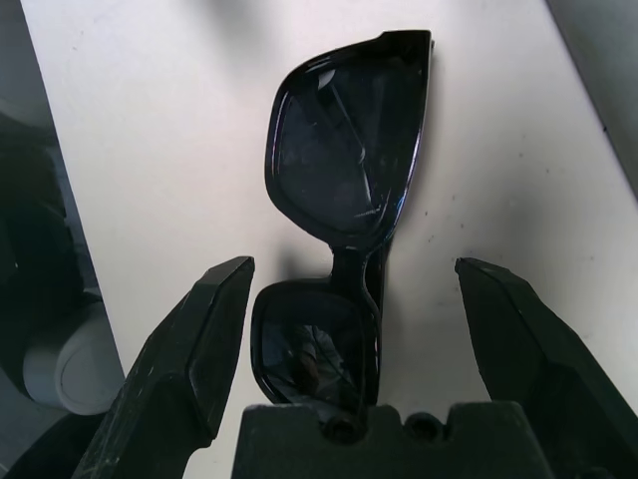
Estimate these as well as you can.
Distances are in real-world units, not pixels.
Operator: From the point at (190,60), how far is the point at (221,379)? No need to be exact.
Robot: Looks like 11 centimeters.
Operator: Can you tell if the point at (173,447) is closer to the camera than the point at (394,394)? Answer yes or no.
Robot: Yes.
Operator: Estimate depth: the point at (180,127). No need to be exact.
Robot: Approximately 14 centimeters.
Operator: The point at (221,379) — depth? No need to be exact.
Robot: About 9 centimeters from the camera.
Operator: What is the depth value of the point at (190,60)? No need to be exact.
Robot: 14 centimeters from the camera.
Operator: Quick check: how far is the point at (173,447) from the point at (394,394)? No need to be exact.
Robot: Roughly 10 centimeters in a straight line.
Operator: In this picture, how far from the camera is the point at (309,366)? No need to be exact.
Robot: Maybe 13 centimeters.
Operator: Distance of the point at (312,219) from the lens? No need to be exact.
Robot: 12 centimeters or so.
